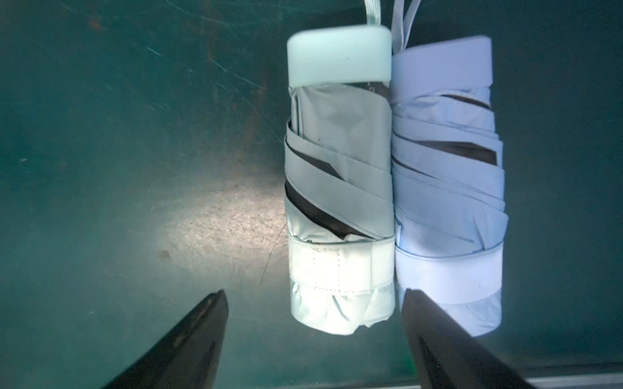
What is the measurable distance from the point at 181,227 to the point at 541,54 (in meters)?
0.259

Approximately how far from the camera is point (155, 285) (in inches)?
6.59

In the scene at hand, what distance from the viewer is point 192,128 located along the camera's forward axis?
0.141 metres

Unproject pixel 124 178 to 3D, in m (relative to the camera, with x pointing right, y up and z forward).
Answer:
(-0.127, 0.004, 0.148)

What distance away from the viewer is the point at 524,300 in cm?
17.7

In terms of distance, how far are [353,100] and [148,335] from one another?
22.9 centimetres

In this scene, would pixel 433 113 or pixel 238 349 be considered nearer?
pixel 433 113

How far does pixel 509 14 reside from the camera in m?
0.130

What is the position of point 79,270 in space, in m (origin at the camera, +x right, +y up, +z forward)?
(-0.173, -0.060, 0.163)

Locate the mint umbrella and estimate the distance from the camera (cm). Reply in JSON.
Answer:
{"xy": [339, 188], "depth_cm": 11.3}

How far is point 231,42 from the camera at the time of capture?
0.426 feet

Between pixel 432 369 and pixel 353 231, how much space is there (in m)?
0.059

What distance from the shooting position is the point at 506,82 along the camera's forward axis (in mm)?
138

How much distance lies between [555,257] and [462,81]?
162 mm

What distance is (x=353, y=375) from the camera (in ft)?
0.639

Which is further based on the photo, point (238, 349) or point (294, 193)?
point (238, 349)

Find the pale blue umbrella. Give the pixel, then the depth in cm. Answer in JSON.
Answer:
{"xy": [448, 188], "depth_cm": 11.5}

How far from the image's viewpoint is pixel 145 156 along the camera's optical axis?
0.474 ft

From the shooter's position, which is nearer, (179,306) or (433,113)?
(433,113)
